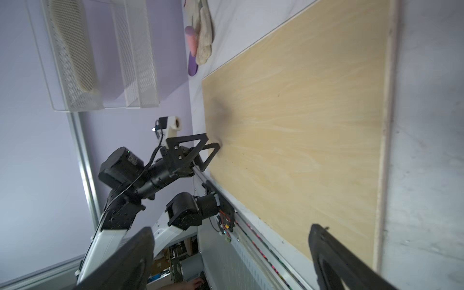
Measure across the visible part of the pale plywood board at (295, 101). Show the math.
Physical size ~ 30.7 cm
Endpoints: (287, 239), (301, 12)
Apparent size = sqrt((301 - 287)**2 + (239 - 12)**2) = 227 px
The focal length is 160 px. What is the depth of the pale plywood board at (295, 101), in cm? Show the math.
Depth = focal length * physical size / apparent size = 160 * 30.7 / 227 = 21.6 cm
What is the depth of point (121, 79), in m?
0.594
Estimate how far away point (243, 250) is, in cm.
42.2
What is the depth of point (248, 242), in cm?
40.3
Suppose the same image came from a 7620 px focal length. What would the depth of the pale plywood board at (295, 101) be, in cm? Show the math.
Depth = focal length * physical size / apparent size = 7620 * 30.7 / 227 = 1030.5 cm
